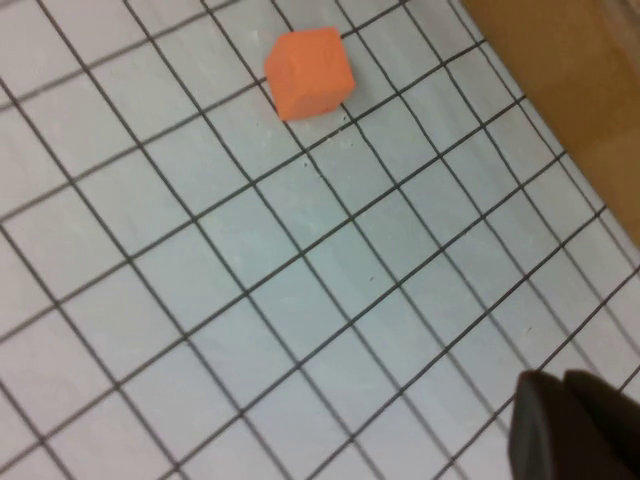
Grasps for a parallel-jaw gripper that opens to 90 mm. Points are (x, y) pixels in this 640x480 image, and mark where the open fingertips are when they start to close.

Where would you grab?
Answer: [[264, 30], [306, 146]]

